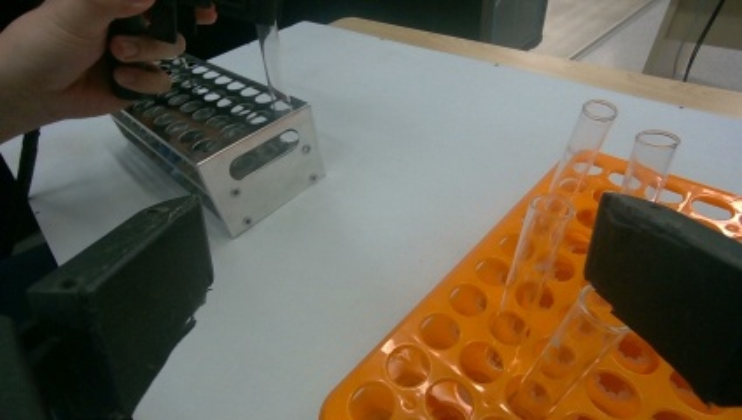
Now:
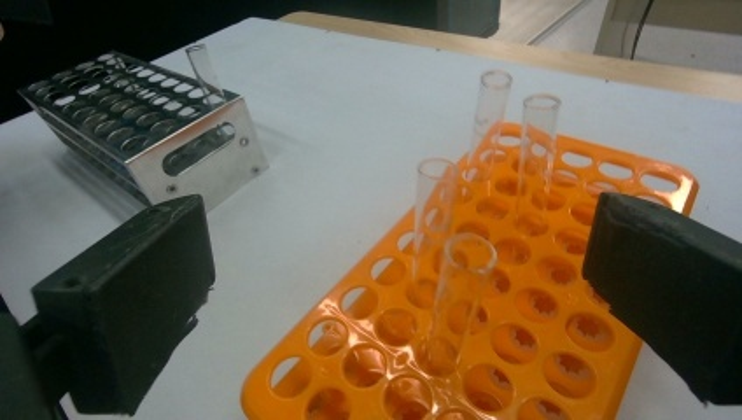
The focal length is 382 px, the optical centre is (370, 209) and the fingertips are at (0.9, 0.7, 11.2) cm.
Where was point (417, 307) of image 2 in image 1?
[502, 342]
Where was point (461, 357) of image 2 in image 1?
[558, 405]
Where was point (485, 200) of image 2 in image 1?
[567, 232]
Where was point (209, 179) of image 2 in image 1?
[270, 184]
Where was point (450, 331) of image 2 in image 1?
[544, 375]
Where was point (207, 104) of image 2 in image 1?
[273, 110]
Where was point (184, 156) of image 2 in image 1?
[249, 161]
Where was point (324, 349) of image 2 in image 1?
[405, 379]
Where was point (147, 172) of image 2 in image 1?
[215, 175]
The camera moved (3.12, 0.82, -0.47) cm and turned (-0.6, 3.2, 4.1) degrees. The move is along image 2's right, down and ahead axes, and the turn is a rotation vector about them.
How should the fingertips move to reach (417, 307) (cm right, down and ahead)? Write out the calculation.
In image 1: (502, 342)
Lens distortion: small
Without the rotation = (502, 342) rotated by (0.6, -3.2, -4.1) degrees = (487, 326)
Disparity in x = 487 - 417 = 70 px
Pixels from centre = 487 - 370 = 117 px
Depth = (focal length × move right - pixels from centre × move ahead) / disparity = (382 × 3.12 - 117 × (-0.47)) / 70 = (1191.84 - (-54.99)) / 70 = 1246.83 / 70 = 17.8 cm
Right of the camera = (x - centre x) × depth / focal length = (417 - 370) × 17.8 / 382 = 2.2 cm
Down from the camera = (y - centre y) × depth / focal length = (307 - 209) × 17.8 / 382 = 4.6 cm
Offset = (right, down, depth) - fingertips = (2.2, 4.6, 17.8) - (0.9, 0.7, 11.2) = (1.3, 3.9, 6.6) cm
Would closing now pinch that exact spot? no
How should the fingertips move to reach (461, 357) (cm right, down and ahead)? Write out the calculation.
In image 1: (558, 405)
Lens distortion: small
Without the rotation = (558, 405) rotated by (0.6, -3.2, -4.1) degrees = (544, 382)
Disparity in x = 544 - 461 = 83 px
Pixels from centre = 544 - 370 = 174 px
Depth = (focal length × move right - pixels from centre × move ahead) / disparity = (382 × 3.12 - 174 × (-0.47)) / 83 = (1191.84 - (-81.78)) / 83 = 1273.62 / 83 = 15.3 cm
Right of the camera = (x - centre x) × depth / focal length = (461 - 370) × 15.3 / 382 = 3.6 cm
Down from the camera = (y - centre y) × depth / focal length = (357 - 209) × 15.3 / 382 = 5.9 cm
Offset = (right, down, depth) - fingertips = (3.6, 5.9, 15.3) - (0.9, 0.7, 11.2) = (2.7, 5.2, 4.1) cm
Would closing now pinch that exact spot? no
